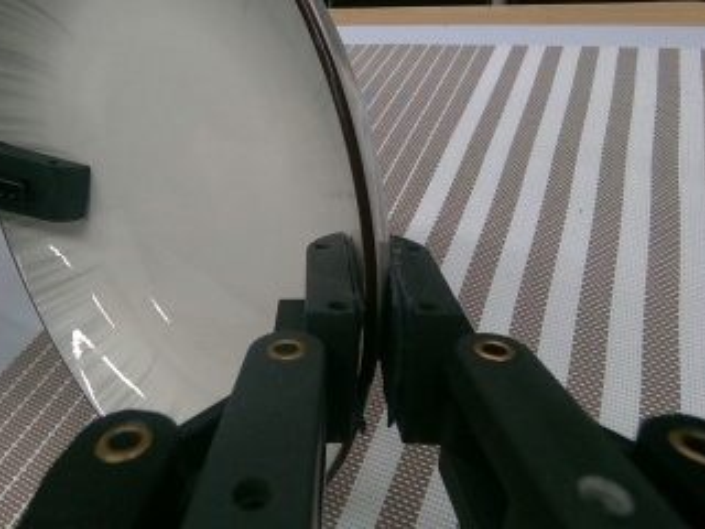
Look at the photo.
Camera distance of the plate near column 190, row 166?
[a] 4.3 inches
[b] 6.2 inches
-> [b] 6.2 inches
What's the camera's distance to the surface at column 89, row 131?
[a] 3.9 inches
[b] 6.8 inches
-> [b] 6.8 inches
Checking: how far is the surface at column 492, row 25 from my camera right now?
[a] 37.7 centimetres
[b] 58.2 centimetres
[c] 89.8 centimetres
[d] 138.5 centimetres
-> [a] 37.7 centimetres
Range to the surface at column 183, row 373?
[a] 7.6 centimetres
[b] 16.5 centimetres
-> [b] 16.5 centimetres
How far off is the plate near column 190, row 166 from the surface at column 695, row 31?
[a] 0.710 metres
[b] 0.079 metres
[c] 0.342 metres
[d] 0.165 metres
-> [c] 0.342 metres
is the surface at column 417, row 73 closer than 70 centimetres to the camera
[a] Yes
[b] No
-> [a] Yes
